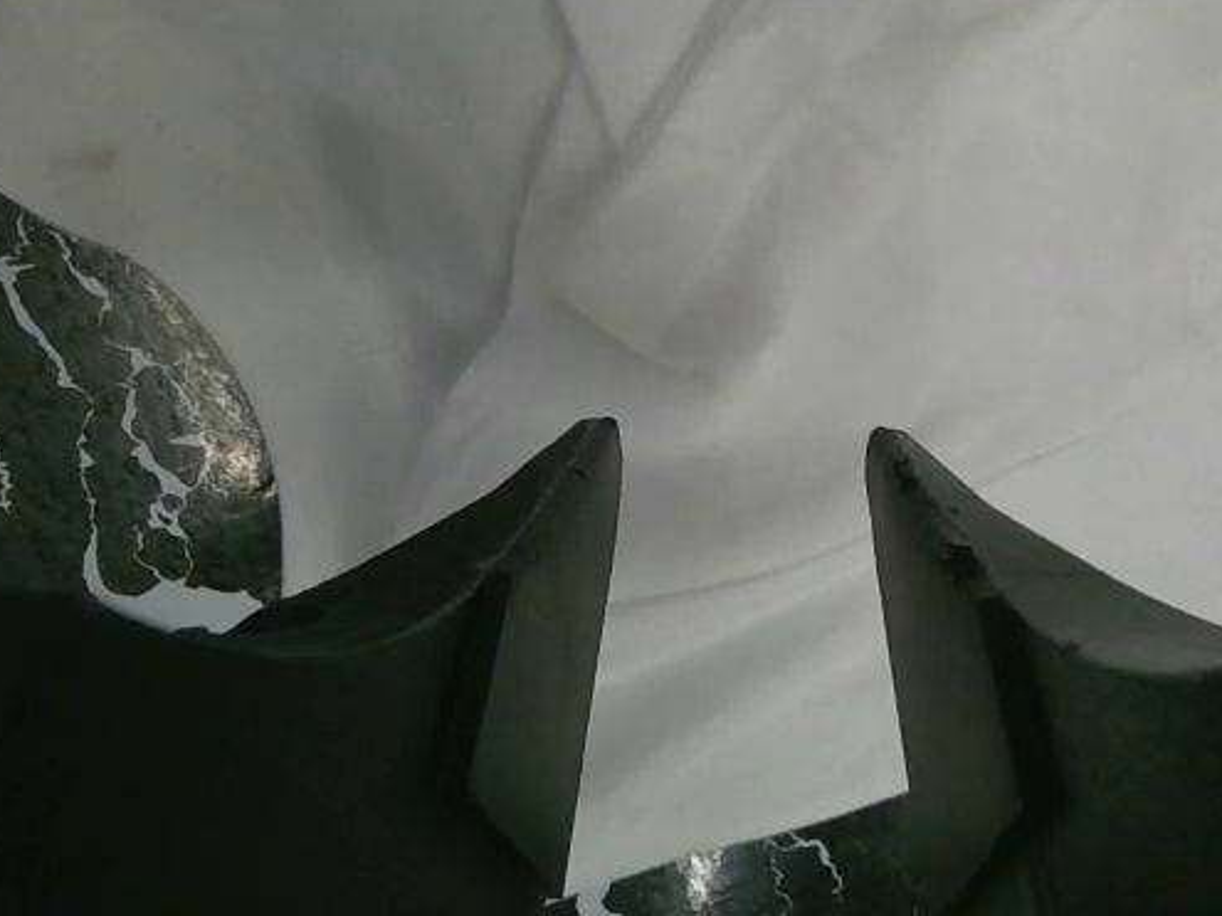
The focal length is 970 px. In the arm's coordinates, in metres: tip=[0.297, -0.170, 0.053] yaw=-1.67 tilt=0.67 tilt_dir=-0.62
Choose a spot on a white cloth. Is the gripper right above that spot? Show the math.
White cloth: pixel (1045, 102)
Going straight down, the gripper lands at: (669, 374)
Error right in the picture ≈ 0.074 m
Error up in the picture ≈ 0.051 m
Picture right, in the arm's axes = (cos(yaw), sin(yaw)) = (cos(-1.67), sin(-1.67)) = (-0.099, -0.995)
Picture up, in the arm's axes = (-sin(yaw), cos(yaw)) = (0.995, -0.099)
Move = error right · picture right + error up · picture up = 0.074 · (-0.099, -0.995) + 0.051 · (0.995, -0.099) = (0.043, -0.079) m
Goal = tip + move = (0.297, -0.170) + (0.043, -0.079) = (0.340, -0.249) m
Length of the move = √(0.043² + (-0.079)²) = 0.090 m
Lined up (within 0.02 m)? 0.090 ≥ 0.02, so no
